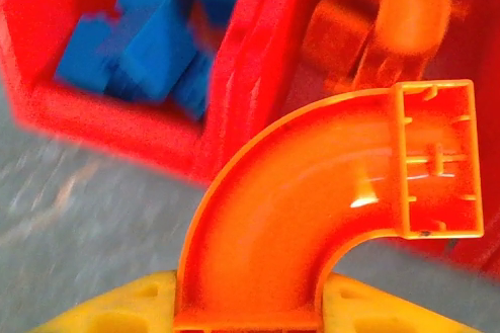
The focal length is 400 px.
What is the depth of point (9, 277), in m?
0.221
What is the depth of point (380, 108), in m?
0.084
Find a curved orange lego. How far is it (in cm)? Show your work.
Pixel: (361, 166)
Opposite edges: (186, 243), (481, 230)
Apparent span = √((481 - 186)² + (243 - 230)²) = 295 px
Real span ≈ 6.0 cm
Depth = focal length × real span / apparent span = 400 × 6.0 / 295 = 8.1 cm
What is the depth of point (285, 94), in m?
0.221
